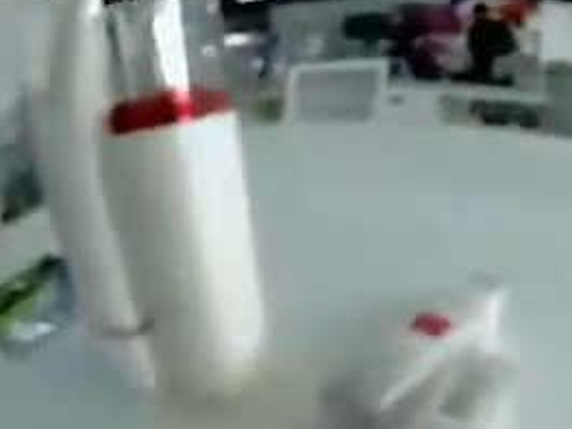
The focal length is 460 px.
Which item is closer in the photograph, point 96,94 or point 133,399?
point 96,94

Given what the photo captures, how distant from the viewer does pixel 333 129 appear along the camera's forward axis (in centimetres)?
94.2

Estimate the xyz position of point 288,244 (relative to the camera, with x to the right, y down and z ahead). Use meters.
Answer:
(0.002, 0.023, 0.350)

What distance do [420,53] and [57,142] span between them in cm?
369.6

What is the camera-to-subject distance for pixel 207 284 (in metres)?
0.166

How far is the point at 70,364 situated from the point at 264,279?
133mm

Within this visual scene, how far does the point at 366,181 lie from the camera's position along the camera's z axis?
1.680 feet

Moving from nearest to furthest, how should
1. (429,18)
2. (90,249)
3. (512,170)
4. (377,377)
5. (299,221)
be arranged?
(377,377) < (90,249) < (299,221) < (512,170) < (429,18)

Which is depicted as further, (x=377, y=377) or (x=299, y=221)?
(x=299, y=221)

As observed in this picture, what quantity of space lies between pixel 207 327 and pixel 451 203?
0.311m

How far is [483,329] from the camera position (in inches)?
7.21

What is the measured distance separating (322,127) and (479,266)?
730mm

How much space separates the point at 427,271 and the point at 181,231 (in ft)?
0.600

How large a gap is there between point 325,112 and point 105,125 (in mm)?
1729

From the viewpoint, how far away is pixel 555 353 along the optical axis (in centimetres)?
19.1

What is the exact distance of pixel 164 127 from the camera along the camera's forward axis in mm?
149

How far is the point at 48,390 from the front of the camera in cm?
21.0

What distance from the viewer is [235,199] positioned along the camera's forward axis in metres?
0.171

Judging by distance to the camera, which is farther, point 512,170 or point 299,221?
point 512,170

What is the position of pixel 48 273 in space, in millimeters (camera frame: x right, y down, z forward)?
(-207, 39, 367)

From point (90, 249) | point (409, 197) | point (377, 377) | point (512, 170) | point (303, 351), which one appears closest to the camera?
point (377, 377)

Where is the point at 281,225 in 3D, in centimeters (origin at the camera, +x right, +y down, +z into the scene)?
(-0.4, 0.9, 39.6)

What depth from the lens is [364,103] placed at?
1890 mm
